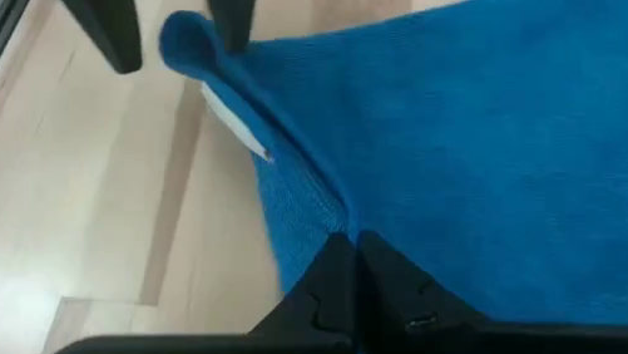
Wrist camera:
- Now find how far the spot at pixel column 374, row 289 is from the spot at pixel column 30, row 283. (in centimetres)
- approx 15.3 centimetres
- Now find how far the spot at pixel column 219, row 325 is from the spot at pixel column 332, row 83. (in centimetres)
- approx 10.1 centimetres
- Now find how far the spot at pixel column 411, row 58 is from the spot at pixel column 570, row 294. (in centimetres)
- approx 10.1 centimetres
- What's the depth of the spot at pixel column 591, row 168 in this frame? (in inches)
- Roughly 5.4 inches.
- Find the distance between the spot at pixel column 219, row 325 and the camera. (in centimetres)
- Close to 13.8 centimetres.
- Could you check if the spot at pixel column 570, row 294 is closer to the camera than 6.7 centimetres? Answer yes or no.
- No
